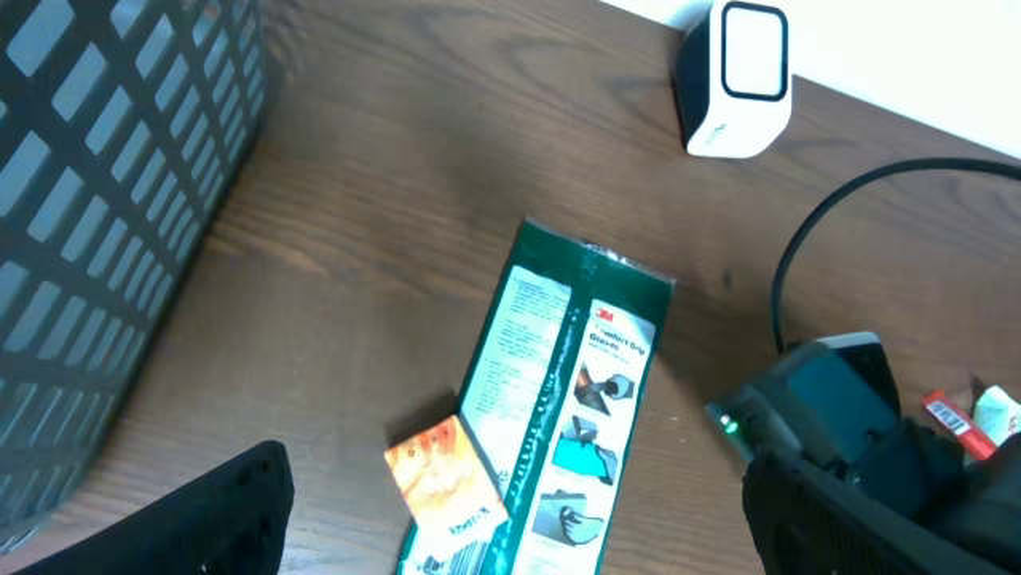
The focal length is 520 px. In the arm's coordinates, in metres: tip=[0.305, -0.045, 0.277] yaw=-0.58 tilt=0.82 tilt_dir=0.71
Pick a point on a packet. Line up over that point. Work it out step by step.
Packet: pixel (562, 360)
Where the gripper would land: (397, 463)
Offset right in the image ≈ 0.121 m
Offset up in the image ≈ 0.077 m
Image right, in the arm's axes = (cos(yaw), sin(yaw)) = (cos(-0.58), sin(-0.58)) = (0.836, -0.548)
Image up, in the arm's axes = (-sin(yaw), cos(yaw)) = (0.548, 0.836)
Move = offset right × image right + offset up × image up = 0.121 × (0.836, -0.548) + 0.077 × (0.548, 0.836) = (0.143, -0.002) m
New position = tip + move = (0.305, -0.045) + (0.143, -0.002) = (0.448, -0.047) m
Length of the move = √(0.143² + (-0.002)²) = 0.143 m
Lined up to begin with (within 0.02 m)? 0.143 ≥ 0.02, so no
